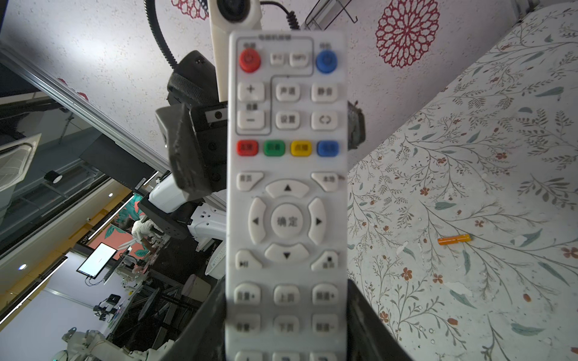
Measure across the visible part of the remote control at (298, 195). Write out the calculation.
Physical size ~ 4.6 cm
Edge pixels: (227, 195), (346, 196)
Apparent size = sqrt((346 - 227)**2 + (196 - 195)**2) = 119 px
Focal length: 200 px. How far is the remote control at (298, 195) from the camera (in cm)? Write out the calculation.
Distance = focal length * physical size / apparent size = 200 * 4.6 / 119 = 7.7 cm
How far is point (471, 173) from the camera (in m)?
0.368
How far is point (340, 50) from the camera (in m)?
0.081
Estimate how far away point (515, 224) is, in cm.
28.4
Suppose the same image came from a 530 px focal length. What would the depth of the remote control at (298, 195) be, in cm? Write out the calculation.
Distance = focal length * physical size / apparent size = 530 * 4.6 / 119 = 20.5 cm
